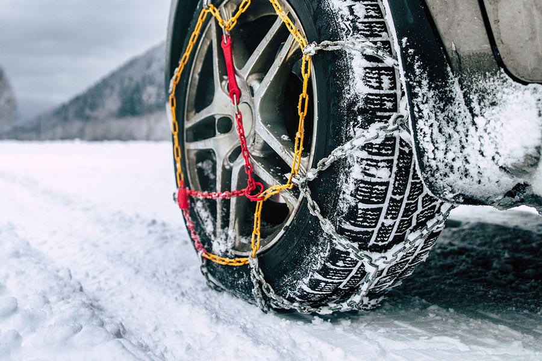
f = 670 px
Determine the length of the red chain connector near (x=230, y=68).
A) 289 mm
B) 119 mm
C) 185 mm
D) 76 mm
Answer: B
